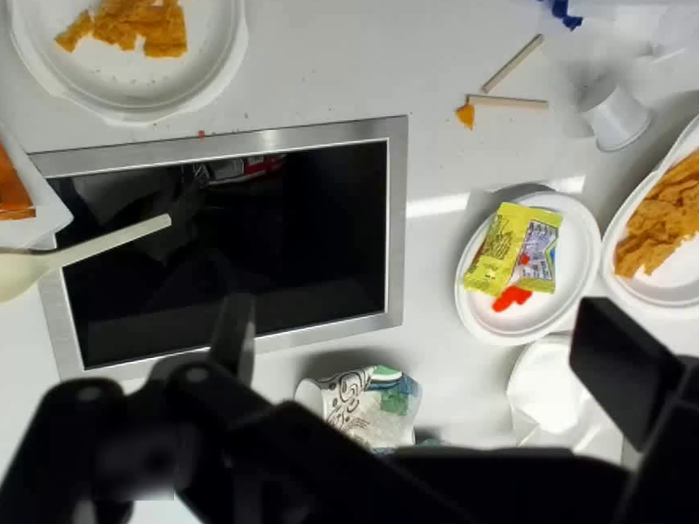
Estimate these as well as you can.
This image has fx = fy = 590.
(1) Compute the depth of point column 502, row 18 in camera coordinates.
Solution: 46.5 centimetres.
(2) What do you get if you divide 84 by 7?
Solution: Dividing 84 by 7 gives 12.
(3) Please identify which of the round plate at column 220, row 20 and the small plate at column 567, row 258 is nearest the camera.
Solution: The round plate.
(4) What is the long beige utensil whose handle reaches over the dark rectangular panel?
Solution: Spoon
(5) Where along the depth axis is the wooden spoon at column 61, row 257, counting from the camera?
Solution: 40.7 centimetres.
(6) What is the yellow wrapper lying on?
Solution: A white plate
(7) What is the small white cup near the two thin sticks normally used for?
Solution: Holding drinks
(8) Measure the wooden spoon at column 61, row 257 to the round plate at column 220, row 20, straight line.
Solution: 19.8 centimetres.
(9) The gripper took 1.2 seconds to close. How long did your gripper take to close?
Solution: My gripper took 1.2 seconds to close.
